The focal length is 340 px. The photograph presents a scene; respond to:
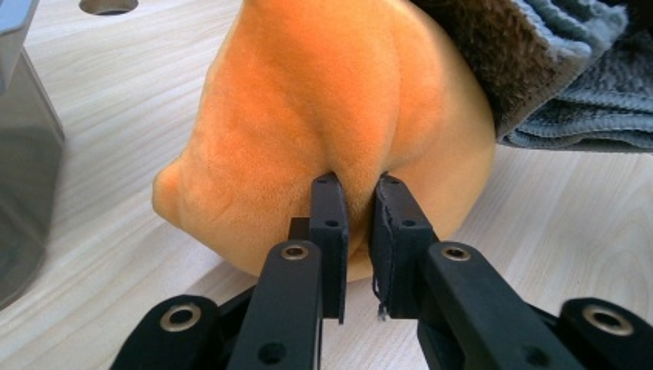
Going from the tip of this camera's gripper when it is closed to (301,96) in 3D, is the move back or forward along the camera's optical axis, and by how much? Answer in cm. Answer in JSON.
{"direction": "back", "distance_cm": 2.0}

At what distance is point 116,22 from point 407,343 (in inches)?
13.65

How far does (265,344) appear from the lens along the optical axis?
49 millimetres

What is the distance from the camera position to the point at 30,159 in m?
0.156

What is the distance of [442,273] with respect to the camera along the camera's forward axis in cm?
6.4

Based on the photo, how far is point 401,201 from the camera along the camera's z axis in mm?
88

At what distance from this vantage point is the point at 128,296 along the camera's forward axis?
0.154 metres

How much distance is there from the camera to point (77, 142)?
20.6cm

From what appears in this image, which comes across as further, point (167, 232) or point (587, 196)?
point (587, 196)

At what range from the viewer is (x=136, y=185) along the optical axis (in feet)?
0.629

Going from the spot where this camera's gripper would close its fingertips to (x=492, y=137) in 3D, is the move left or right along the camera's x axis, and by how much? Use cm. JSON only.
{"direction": "right", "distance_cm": 5.4}

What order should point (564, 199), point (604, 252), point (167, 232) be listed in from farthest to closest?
1. point (564, 199)
2. point (604, 252)
3. point (167, 232)

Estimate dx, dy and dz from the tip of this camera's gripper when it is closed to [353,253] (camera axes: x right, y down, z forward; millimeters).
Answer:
(-1, 15, -2)

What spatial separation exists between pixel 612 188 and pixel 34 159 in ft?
1.178

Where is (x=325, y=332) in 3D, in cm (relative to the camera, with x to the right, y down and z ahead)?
(0.0, 6.8, 15.4)

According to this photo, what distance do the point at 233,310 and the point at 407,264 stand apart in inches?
1.55

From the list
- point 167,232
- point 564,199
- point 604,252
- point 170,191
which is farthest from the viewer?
point 564,199

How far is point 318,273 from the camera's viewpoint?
64mm

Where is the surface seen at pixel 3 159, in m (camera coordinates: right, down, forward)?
(-0.130, -0.010, 0.134)

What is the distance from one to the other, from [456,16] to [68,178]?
214mm

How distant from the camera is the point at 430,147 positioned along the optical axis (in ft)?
0.360

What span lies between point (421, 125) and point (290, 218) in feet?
0.162

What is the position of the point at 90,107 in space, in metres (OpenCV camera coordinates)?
(-0.162, -0.053, 0.227)

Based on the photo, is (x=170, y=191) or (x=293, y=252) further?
(x=170, y=191)

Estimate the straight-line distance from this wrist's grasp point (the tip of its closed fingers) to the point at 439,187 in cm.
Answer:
3.5

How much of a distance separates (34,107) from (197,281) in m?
0.122

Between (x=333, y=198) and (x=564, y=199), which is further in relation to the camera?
(x=564, y=199)
